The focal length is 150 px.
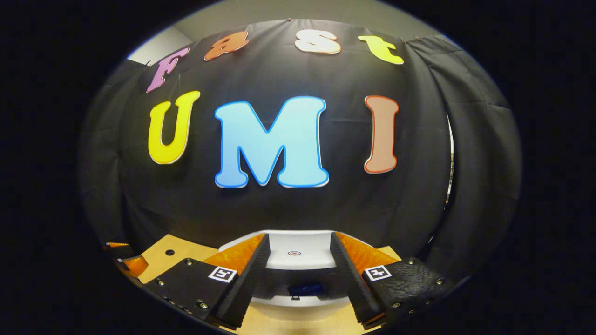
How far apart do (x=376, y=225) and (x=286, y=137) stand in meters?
0.497

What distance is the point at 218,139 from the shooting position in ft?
1.310

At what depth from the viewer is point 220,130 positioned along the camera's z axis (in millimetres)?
395

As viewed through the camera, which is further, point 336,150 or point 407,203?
point 407,203

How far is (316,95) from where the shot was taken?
387mm

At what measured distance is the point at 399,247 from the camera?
494 mm

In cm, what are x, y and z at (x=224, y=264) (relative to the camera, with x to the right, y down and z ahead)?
(-5.3, 7.4, 7.6)

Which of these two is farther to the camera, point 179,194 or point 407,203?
point 407,203

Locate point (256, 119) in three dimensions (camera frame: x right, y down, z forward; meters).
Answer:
(-0.121, -0.169, 0.387)

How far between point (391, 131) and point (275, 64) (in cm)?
47.2

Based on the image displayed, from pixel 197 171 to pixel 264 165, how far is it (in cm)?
24.2

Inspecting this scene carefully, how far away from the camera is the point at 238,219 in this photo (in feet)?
1.485

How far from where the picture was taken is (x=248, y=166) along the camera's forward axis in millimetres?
408

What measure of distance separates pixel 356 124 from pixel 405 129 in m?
0.215

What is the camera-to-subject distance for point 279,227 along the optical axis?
1.510ft

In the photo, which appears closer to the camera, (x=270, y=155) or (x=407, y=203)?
(x=270, y=155)

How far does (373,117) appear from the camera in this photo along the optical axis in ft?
1.312
